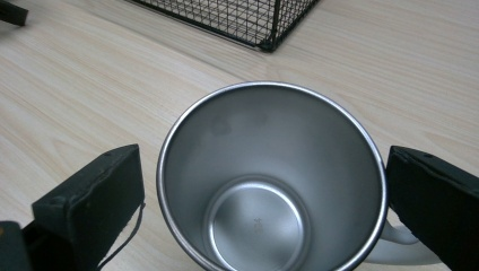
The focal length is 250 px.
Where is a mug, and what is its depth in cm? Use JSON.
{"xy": [271, 186], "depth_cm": 12.4}
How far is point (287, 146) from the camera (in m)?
0.12
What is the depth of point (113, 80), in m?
0.26
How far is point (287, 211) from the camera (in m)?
0.12
